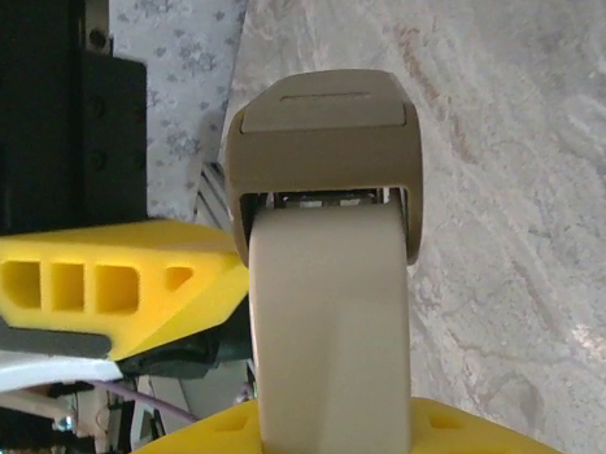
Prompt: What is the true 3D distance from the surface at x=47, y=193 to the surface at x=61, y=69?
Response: 3.6 cm

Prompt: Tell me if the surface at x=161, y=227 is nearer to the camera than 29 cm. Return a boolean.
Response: true

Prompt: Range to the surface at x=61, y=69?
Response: 15.1 cm

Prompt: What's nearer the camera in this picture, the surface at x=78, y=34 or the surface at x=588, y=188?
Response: the surface at x=78, y=34

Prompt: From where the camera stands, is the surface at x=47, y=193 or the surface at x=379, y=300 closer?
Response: the surface at x=379, y=300

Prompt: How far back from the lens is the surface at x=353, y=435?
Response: 7.0 cm

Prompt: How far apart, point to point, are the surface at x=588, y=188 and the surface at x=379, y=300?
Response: 18.7 cm

